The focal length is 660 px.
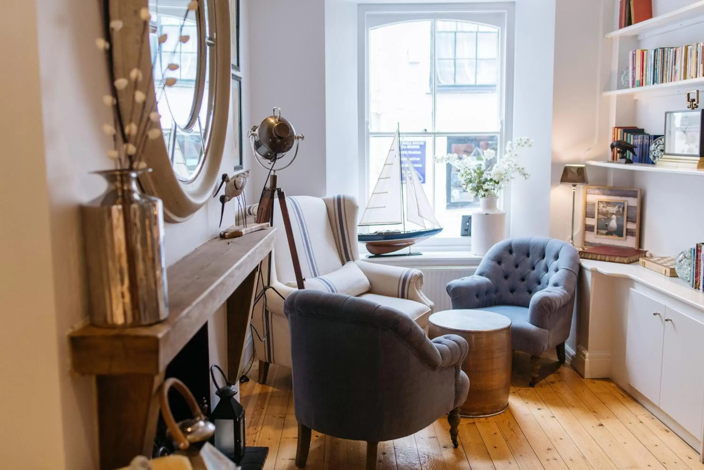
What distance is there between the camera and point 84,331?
1.21 metres

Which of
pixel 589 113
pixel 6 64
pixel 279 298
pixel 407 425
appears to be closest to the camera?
pixel 6 64

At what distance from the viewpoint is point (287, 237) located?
3756mm

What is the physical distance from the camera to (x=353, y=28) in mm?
4988

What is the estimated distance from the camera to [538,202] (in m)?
4.67

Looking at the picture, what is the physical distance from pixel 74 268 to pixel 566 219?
12.6ft

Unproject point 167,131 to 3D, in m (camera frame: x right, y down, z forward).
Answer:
(-0.48, -0.27, 1.70)

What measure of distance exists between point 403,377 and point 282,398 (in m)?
1.36

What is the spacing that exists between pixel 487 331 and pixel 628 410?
3.08ft

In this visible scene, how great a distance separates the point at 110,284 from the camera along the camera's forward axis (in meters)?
1.22

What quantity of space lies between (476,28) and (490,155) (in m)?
1.03

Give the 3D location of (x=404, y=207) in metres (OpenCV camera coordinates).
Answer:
(0.38, -0.20, 4.81)

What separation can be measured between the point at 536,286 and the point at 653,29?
5.70 feet

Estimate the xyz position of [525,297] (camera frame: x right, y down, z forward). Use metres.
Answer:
(1.13, 0.41, 4.29)

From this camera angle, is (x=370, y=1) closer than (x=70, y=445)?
No

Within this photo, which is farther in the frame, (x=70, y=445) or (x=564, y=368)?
(x=564, y=368)

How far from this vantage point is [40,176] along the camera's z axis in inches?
44.3

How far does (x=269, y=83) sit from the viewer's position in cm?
458

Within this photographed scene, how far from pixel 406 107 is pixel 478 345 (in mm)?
2411

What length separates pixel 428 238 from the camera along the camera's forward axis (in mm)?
5090

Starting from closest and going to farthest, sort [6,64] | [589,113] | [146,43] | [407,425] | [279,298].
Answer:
[6,64]
[146,43]
[407,425]
[279,298]
[589,113]

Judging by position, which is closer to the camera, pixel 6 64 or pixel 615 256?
pixel 6 64

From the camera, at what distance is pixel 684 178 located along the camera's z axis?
3.75 metres
